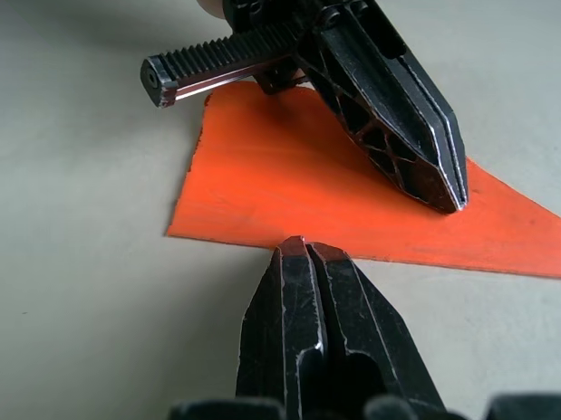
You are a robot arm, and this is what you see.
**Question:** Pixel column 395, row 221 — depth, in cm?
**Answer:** approx. 12 cm

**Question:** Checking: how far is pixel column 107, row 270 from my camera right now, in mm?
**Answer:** approx. 102 mm

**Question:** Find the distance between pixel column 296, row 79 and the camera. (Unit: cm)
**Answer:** approx. 14 cm

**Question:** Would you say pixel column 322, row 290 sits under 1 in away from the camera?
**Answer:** no

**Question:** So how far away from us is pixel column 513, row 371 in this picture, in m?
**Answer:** approx. 0.09 m

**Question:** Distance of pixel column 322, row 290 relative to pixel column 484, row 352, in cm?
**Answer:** approx. 6 cm

